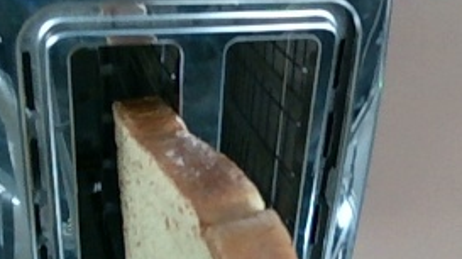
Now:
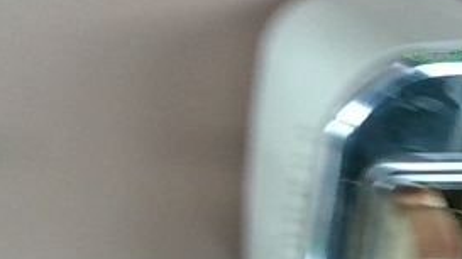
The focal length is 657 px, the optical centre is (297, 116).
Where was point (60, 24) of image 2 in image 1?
out of view
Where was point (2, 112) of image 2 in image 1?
out of view
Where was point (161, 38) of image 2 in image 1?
out of view
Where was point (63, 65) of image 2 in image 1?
out of view
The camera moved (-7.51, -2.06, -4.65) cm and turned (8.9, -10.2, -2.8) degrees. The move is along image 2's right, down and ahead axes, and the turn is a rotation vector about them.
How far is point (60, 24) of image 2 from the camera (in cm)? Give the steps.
Same point in image 1: out of view, so can't triangulate
Depth by eye ≈ 39.0 cm
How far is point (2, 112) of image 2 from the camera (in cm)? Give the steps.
Same point in image 1: out of view, so can't triangulate
Depth by eye ≈ 39.9 cm
